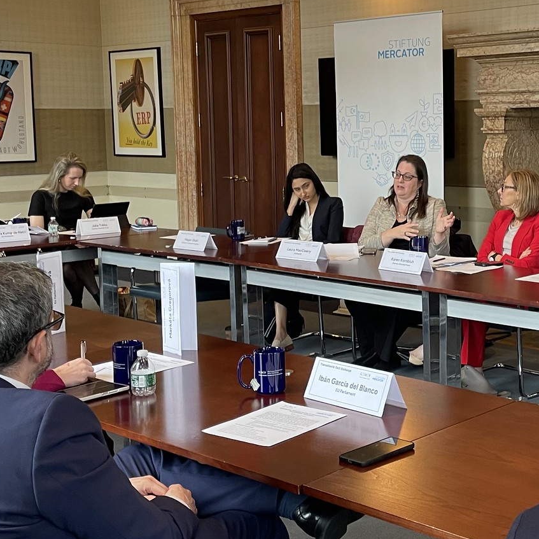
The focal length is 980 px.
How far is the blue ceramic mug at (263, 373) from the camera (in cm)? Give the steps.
Opposite edges: (236, 372), (286, 372)
True size ~ 13.4 cm
Size in the image = 286 - 236 = 50 px
Distance from the camera = focal length * true size / size in the image = 980 * 13.4 / 50 = 262.6 cm
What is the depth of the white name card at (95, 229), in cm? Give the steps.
Opposite edges: (75, 230), (120, 224)
True size ~ 29.3 cm
Size in the image = sqrt((120 - 75)**2 + (230 - 224)**2) = 45 px
Distance from the camera = focal length * true size / size in the image = 980 * 29.3 / 45 = 638.1 cm
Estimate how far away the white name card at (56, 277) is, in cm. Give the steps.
Opposite edges: (46, 252), (54, 334)
True size ~ 28.9 cm
Size in the image = sqrt((54 - 46)**2 + (334 - 252)**2) = 82 px
Distance from the camera = focal length * true size / size in the image = 980 * 28.9 / 82 = 345.4 cm
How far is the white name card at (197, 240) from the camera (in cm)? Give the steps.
Opposite edges: (172, 246), (217, 247)
True size ~ 26.5 cm
Size in the image = sqrt((217 - 172)**2 + (247 - 246)**2) = 45 px
Distance from the camera = focal length * true size / size in the image = 980 * 26.5 / 45 = 577.1 cm
